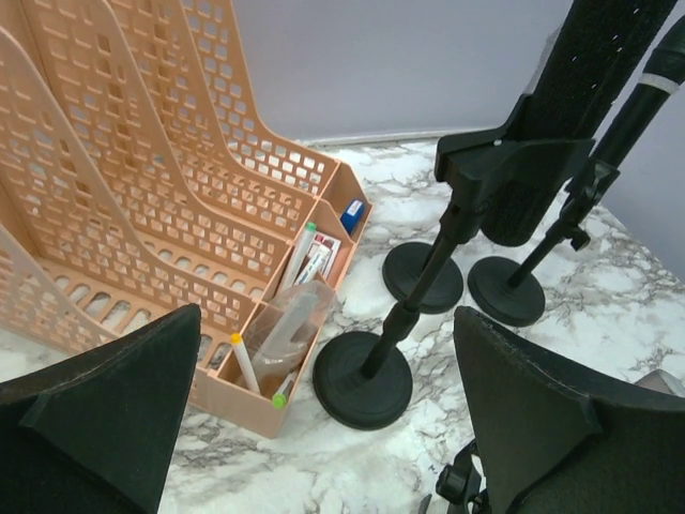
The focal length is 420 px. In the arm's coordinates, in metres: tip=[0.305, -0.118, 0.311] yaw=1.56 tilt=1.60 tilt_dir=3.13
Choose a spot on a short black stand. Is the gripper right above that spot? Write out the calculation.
Short black stand: at (402, 265)
Where the gripper would land: (259, 502)
Offset right in the image ~ 0.151 m
Offset up in the image ~ 0.284 m
Image right, in the arm's axes = (cos(yaw), sin(yaw)) = (cos(1.56), sin(1.56)) = (0.011, 1.000)
Image up, in the arm's axes = (-sin(yaw), cos(yaw)) = (-1.000, 0.011)
Move = offset right * image right + offset up * image up = 0.151 * (0.011, 1.000) + 0.284 * (-1.000, 0.011) = (-0.282, 0.154) m
Target = tip + move = (0.305, -0.118) + (-0.282, 0.154) = (0.023, 0.036) m
Distance to move = sqrt((-0.282)**2 + 0.154**2) = 0.321 m
Lined up (within 0.02 m)? 0.321 >= 0.02, so no
